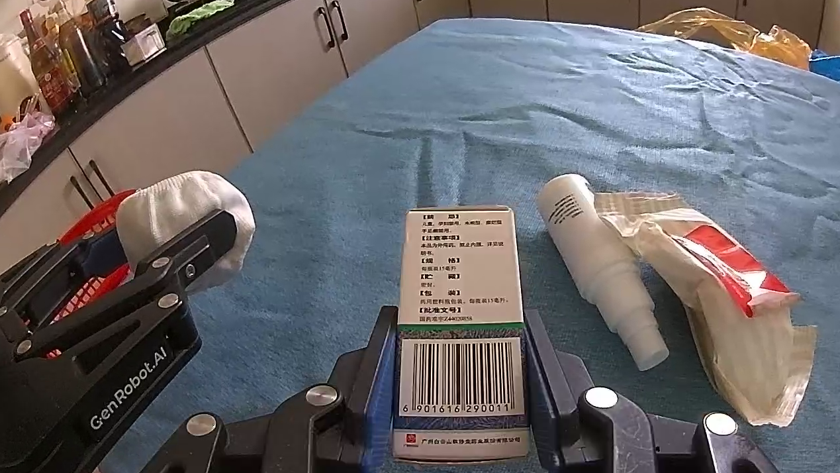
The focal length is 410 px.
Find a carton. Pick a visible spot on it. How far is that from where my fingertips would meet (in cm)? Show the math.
Where the fingertips would meet: pixel (459, 324), depth: about 12.9 cm
Carton: pixel (459, 285), depth: about 11.3 cm
Forward = object depth - fingertip depth = 11.3 - 12.9 = -1.6 cm
Right of the fingertips: about 0.0 cm
Down from the fingertips: about -1.6 cm
Distance = sqrt(forward^2 + right^2 + down^2) = sqrt((-1.6)^2 + 0.0^2 + (-1.6)^2) = 2.3 cm
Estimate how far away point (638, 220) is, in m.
0.167
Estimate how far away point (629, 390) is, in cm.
13.9
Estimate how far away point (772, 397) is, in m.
0.101
